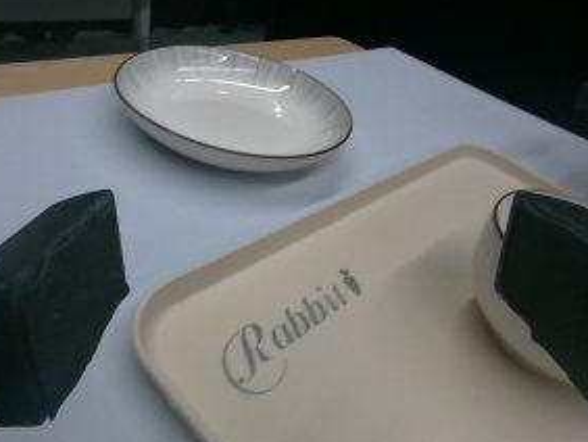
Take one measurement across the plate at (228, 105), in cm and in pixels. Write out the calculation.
Actual span ≈ 17.2 cm
Opposite edges: (116, 81), (346, 138)
Span in the image = sqrt((346 - 116)^2 + (138 - 81)^2) = 237 px
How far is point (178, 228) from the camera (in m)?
0.261
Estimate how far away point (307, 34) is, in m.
1.347
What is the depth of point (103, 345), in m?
0.193
